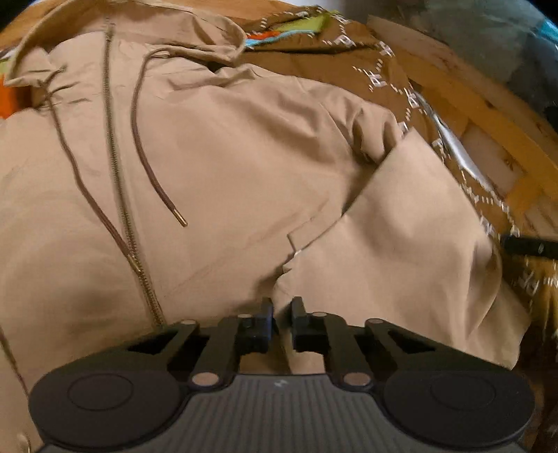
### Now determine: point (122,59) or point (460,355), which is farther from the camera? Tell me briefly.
point (122,59)

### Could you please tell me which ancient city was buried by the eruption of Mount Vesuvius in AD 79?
Pompeii

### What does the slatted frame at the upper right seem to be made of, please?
Wood, by the look of it.

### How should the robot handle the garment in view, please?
Pinch a fold of the fabric gently and lift it slowly, taking care not to snag the zip or cords.

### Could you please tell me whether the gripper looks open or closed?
It looks closed, or nearly so.

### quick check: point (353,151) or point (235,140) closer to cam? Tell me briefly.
Point (235,140) is closer to the camera.

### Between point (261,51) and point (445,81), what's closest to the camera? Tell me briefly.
I'd say point (261,51).

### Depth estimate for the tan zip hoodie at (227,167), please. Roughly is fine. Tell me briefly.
Depth: 8 inches.

